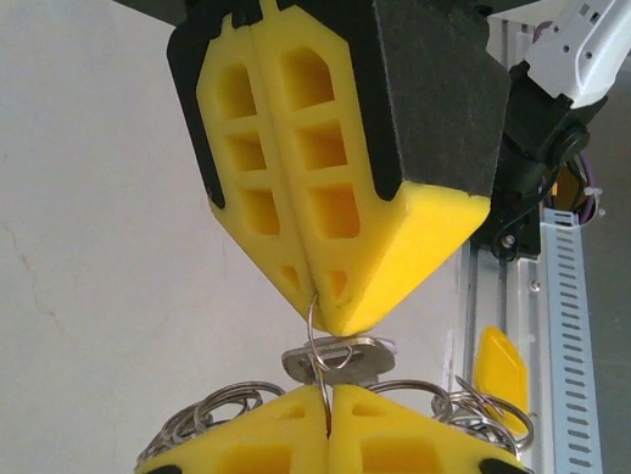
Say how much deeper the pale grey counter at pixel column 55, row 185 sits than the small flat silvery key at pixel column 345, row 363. about 369 millimeters
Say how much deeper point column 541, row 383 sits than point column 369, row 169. about 339 millimeters
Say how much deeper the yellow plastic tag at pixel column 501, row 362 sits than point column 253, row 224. about 318 millimeters
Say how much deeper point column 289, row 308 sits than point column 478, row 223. about 337 millimeters
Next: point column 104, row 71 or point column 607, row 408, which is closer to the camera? point column 607, row 408
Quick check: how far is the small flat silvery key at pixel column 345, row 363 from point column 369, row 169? about 53 millimeters
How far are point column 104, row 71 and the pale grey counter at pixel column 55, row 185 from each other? about 172 millimeters
